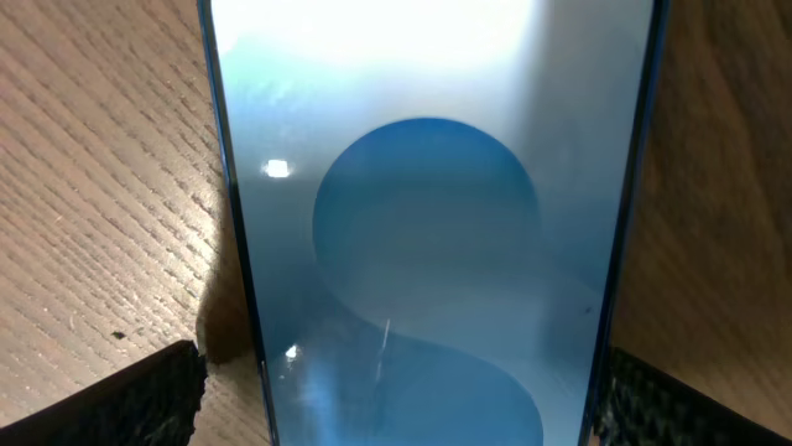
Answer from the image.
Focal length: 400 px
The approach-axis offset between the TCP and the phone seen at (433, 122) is 0.7 centimetres.
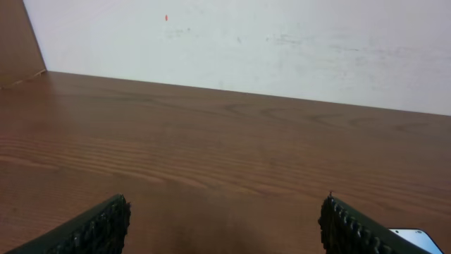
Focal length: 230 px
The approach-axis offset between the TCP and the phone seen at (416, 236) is 12.1 centimetres.
